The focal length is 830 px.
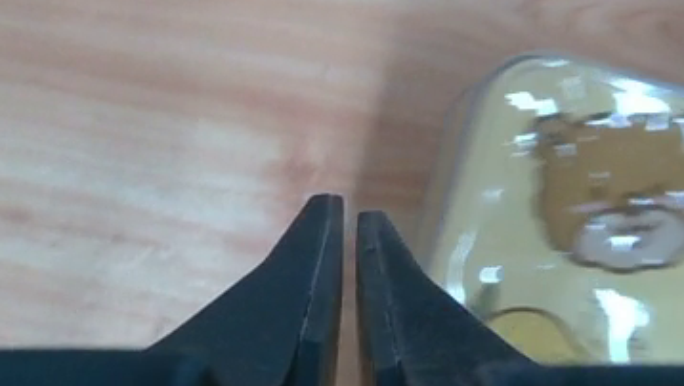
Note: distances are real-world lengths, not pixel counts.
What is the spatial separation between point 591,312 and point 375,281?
165 millimetres

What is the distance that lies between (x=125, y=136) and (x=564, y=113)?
15.9cm

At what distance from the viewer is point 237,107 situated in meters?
0.31

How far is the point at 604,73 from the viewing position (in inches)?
10.13

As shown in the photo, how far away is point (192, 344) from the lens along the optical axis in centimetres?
8.4

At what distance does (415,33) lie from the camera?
1.038 ft

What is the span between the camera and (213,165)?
309 millimetres

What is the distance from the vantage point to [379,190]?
31.3cm

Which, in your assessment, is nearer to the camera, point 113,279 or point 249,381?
point 249,381

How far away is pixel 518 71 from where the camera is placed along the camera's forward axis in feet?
0.84

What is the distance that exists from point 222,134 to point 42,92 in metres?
0.07

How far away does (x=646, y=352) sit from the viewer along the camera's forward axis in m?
0.25

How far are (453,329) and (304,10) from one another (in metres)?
0.24

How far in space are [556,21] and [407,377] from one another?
10.70 inches

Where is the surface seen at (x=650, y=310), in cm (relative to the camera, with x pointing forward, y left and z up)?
(25.5, -9.5, -3.5)

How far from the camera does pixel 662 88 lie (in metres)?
0.26

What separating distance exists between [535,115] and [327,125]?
0.09 m

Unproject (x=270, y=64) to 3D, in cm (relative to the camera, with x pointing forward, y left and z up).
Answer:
(31.2, 2.7, 5.0)

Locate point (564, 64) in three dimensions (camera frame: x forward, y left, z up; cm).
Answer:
(25.8, -7.0, 4.1)
